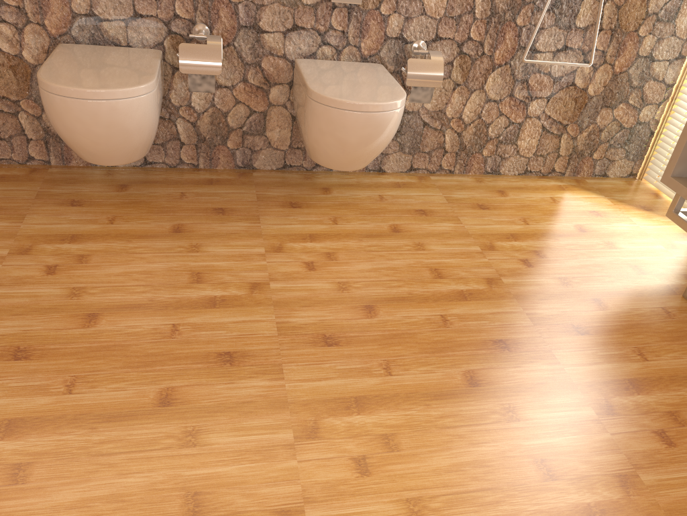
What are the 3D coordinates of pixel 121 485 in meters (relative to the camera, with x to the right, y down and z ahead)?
(-0.48, 0.49, 1.28)

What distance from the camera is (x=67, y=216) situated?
2168mm

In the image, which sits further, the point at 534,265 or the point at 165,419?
the point at 534,265

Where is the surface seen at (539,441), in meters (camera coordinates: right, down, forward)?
(0.50, 0.47, 1.52)

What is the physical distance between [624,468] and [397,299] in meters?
0.81

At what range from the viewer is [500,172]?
289cm

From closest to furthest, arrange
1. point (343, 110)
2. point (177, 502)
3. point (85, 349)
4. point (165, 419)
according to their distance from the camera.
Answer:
1. point (177, 502)
2. point (165, 419)
3. point (85, 349)
4. point (343, 110)

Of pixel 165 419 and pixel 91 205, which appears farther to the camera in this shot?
pixel 91 205

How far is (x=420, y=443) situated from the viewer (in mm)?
1473

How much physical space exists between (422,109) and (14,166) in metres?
1.73

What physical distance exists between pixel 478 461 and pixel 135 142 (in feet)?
4.94

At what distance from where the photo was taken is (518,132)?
2790mm

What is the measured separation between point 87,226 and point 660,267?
85.9 inches

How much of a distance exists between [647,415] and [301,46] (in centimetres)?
179

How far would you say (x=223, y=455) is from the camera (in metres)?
1.38

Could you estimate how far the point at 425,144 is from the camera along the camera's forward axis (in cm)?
273

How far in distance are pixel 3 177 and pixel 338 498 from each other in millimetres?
1892

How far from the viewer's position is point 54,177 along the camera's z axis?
240 cm

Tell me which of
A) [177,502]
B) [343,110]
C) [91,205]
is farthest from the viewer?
[91,205]

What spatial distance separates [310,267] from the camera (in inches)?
81.4

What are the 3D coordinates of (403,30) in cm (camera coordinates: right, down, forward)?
(24, -92, 242)

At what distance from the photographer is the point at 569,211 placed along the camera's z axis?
8.78 ft

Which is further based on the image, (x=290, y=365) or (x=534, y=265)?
(x=534, y=265)
